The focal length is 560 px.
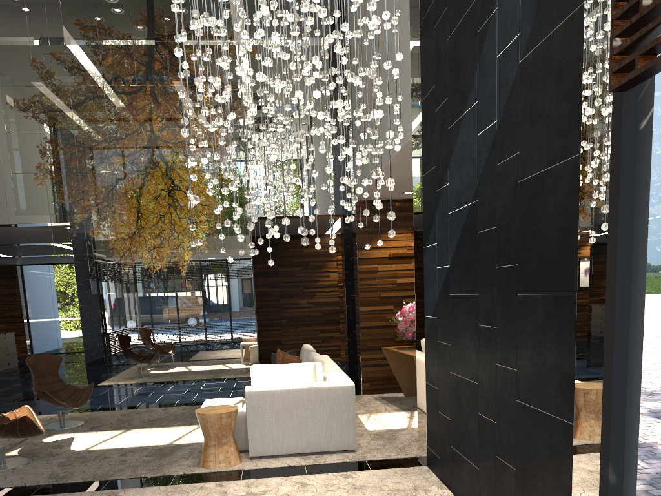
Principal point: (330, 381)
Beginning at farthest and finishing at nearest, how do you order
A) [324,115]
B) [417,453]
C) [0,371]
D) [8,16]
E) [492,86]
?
[0,371] > [8,16] > [417,453] > [492,86] > [324,115]

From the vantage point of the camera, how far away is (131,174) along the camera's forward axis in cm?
790

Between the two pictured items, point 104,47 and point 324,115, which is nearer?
point 324,115

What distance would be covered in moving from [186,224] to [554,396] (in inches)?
266

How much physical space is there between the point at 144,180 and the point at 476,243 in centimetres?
610

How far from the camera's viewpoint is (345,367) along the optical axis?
11562mm

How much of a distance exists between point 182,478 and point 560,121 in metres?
3.86

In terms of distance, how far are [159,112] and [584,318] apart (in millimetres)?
7410

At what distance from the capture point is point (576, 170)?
227 centimetres

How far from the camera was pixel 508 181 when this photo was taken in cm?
290

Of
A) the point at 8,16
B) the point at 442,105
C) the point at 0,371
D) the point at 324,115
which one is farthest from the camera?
the point at 0,371

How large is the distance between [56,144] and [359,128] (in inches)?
166

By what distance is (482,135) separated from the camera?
10.5 feet

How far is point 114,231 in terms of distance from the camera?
7.99 metres

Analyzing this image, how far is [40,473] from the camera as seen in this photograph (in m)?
5.12

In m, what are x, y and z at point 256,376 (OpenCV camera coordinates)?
(-0.71, -0.05, 5.35)

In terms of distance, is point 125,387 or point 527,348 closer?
point 527,348

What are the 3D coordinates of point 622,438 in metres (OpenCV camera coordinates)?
(1.08, 0.21, 2.05)

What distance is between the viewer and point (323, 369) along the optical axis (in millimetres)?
6018

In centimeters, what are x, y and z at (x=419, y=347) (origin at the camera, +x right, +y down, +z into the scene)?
(78, -30, 487)

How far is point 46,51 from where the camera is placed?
7550mm

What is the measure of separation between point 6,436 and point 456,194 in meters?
4.57
